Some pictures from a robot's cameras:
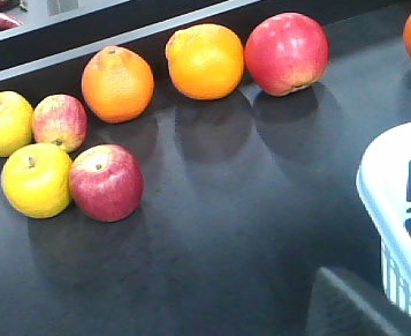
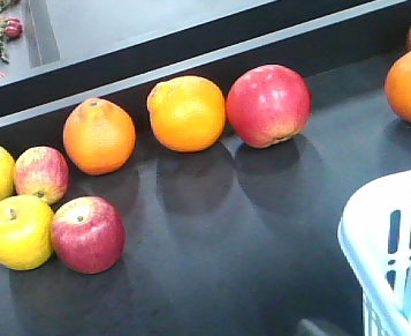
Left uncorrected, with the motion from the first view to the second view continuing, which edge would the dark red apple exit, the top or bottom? bottom
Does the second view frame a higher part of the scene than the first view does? yes
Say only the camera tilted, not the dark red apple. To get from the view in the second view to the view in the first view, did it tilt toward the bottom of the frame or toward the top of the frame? toward the bottom of the frame
